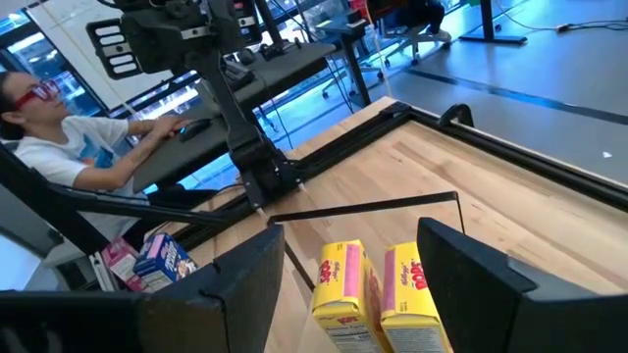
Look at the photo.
Let me know the depth of pixel column 458, row 145.
Answer: ~63.2 centimeters.
Would you say pixel column 439, row 198 lies more than 60 centimeters from where the camera is? Reply YES or NO.
Answer: NO.
From this vantage point, how far off is pixel column 478, row 229?
Answer: ~46.1 centimeters.
What's the depth to pixel column 102, row 266?
Answer: ~61.9 centimeters.
Range to pixel column 367, row 112?
Answer: ~90.9 centimeters.
